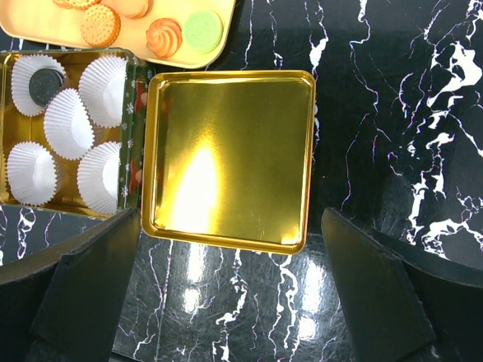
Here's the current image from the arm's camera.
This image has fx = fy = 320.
Query: Which of the two gets the larger horizontal pixel coordinate, the smooth green cookie at (203,27) or the black cookie at (46,81)?
Result: The smooth green cookie
Query: From which side should air be blown at the orange-pink swirl cookie at (163,33) to move it toward the photo's middle, left or right?
Result: Left
Query: If this photo were printed on thin paper and held up to a light, would the black cookie at (46,81) look to the left or right of the orange-pink swirl cookie at (163,33) when seen from the back?
Result: Right
